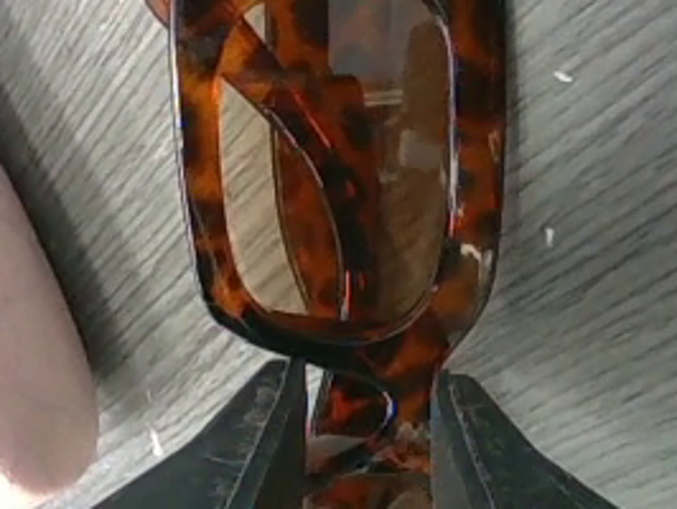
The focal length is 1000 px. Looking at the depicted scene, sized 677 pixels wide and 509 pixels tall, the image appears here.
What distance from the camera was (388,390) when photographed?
147 millimetres

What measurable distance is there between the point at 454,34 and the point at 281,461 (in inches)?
2.37

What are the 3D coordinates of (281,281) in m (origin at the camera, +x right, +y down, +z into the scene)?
(-0.008, 0.004, 0.141)

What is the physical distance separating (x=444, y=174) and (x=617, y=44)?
0.029 meters

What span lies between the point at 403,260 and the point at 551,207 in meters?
0.023

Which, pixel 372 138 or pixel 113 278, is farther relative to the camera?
pixel 113 278

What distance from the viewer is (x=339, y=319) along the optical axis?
0.144 meters

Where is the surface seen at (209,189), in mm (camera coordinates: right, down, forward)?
(-17, -9, 136)

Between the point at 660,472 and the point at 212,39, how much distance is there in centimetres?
8.9

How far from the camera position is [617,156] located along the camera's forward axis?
0.437 feet

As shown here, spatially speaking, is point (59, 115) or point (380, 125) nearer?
point (380, 125)

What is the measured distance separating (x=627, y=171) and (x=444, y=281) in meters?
0.030

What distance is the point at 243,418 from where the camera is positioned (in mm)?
119

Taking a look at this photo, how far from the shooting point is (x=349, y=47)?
13.3cm

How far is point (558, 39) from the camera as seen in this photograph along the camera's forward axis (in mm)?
133

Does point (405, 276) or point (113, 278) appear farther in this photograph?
point (113, 278)

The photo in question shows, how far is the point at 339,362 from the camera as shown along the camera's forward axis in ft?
0.477

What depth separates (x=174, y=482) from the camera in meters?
0.098

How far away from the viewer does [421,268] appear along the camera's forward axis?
0.142 m

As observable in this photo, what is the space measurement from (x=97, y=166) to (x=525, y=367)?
0.341 ft

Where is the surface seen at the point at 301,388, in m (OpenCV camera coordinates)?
(-0.005, 0.019, 0.141)
